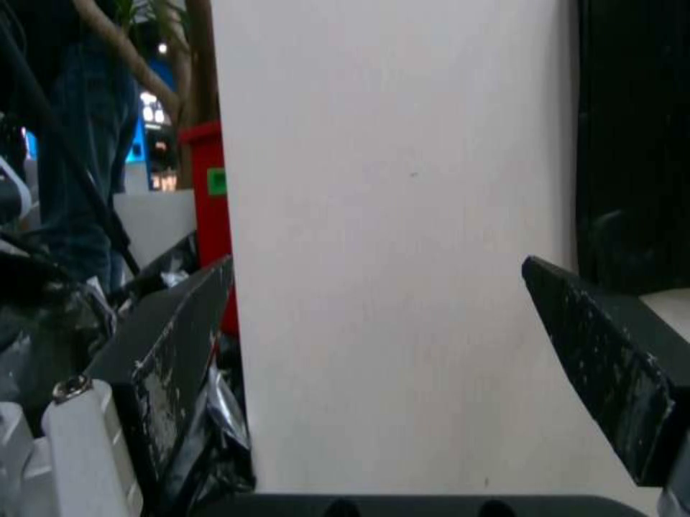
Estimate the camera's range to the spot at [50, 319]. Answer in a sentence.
The distance from the camera to the spot at [50, 319] comes out to 39.5 cm.
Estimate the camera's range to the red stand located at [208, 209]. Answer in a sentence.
The distance from the camera to the red stand located at [208, 209] comes out to 69.1 cm.
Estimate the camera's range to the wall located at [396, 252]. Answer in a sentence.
The distance from the camera to the wall located at [396, 252] comes out to 46.0 cm.
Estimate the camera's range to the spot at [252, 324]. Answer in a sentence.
The distance from the camera to the spot at [252, 324] comes out to 53.9 cm.
